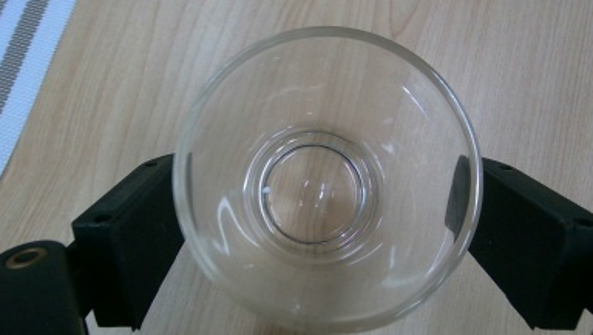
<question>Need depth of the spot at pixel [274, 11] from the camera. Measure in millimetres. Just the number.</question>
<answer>176</answer>
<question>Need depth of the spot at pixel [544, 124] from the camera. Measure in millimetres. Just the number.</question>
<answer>167</answer>
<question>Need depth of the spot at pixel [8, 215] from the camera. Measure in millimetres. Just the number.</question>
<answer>162</answer>
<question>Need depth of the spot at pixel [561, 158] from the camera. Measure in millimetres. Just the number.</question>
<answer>165</answer>
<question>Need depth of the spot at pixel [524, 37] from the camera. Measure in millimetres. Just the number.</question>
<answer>174</answer>
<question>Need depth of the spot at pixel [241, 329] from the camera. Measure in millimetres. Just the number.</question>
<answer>156</answer>
